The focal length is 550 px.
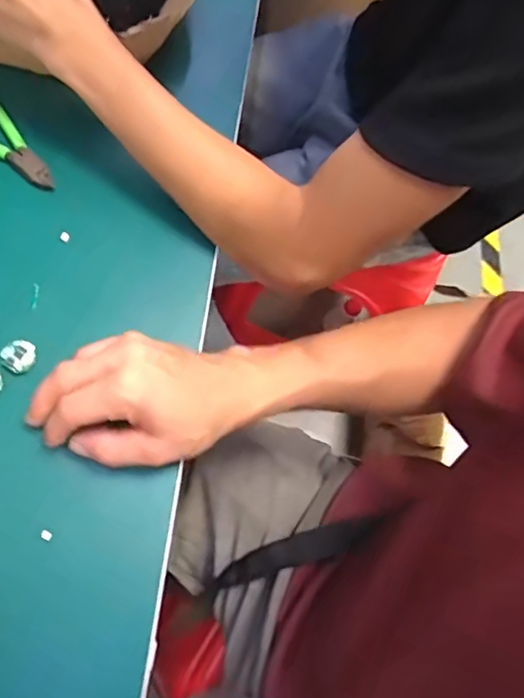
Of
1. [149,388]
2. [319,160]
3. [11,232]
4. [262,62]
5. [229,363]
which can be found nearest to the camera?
[149,388]

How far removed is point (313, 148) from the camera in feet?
2.224

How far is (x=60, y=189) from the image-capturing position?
1.424 ft

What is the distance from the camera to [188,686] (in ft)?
2.106

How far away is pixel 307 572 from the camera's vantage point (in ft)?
1.576

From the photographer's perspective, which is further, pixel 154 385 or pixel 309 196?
pixel 309 196

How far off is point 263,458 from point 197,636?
27.6 centimetres

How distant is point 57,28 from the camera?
368 millimetres

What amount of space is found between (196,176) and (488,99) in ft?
0.667

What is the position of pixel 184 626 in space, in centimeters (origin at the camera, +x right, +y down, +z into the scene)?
(-9.7, 32.8, 68.8)

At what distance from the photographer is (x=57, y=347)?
1.321 ft

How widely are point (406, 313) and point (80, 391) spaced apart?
0.785 ft

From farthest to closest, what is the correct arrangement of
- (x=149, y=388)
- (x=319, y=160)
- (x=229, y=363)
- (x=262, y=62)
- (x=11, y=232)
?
(x=262, y=62) > (x=319, y=160) > (x=11, y=232) > (x=229, y=363) > (x=149, y=388)

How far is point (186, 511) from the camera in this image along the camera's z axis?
1.799 ft

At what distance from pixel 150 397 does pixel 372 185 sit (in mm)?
211

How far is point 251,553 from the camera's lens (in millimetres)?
514

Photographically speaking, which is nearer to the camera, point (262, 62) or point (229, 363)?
point (229, 363)

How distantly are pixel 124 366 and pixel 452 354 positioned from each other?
0.227 m

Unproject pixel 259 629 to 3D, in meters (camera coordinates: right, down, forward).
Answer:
(-0.006, 0.235, 0.500)

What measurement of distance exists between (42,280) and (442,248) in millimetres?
480

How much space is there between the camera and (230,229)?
43.6 centimetres

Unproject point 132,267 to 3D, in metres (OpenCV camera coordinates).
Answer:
(-0.107, -0.067, 0.437)

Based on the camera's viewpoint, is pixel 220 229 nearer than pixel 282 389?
No
